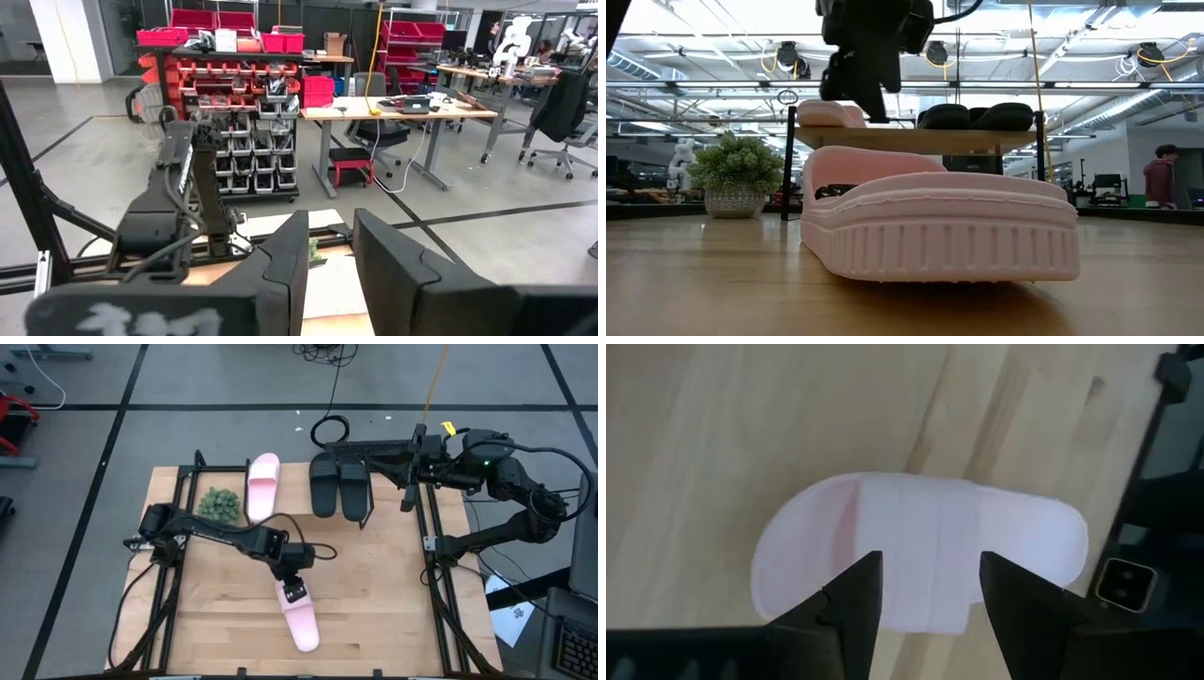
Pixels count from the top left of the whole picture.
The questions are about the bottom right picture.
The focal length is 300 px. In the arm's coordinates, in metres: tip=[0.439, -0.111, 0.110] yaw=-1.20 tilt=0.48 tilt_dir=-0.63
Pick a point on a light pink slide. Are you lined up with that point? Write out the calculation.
Light pink slide: pixel (919, 549)
Going straight down, the gripper lands at: (880, 538)
Offset right in the image ≈ 0.021 m
Offset up in the image ≈ -0.007 m
Image right, in the arm's axes = (cos(yaw), sin(yaw)) = (cos(-1.20), sin(-1.20)) = (0.362, -0.932)
Image up, in the arm's axes = (-sin(yaw), cos(yaw)) = (0.932, 0.362)
Move = offset right × image right + offset up × image up = 0.021 × (0.362, -0.932) + (-0.007) × (0.932, 0.362) = (0.001, -0.022) m
Target = tip + move = (0.439, -0.111) + (0.001, -0.022) = (0.440, -0.133) m
Length of the move = √(0.001² + (-0.022)²) = 0.022 m
Lined up (within 0.02 m)? 0.022 ≥ 0.02, so no
